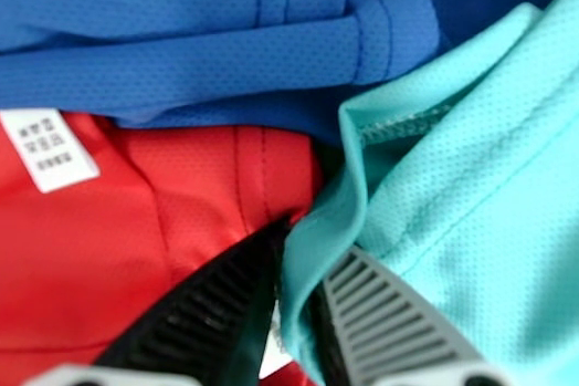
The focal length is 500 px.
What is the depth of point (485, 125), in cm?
10.2
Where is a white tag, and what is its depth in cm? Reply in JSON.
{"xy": [58, 163], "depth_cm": 9.7}
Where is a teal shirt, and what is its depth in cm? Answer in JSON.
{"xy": [505, 179], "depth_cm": 10.5}
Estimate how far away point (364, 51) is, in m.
0.10
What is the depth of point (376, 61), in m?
0.10
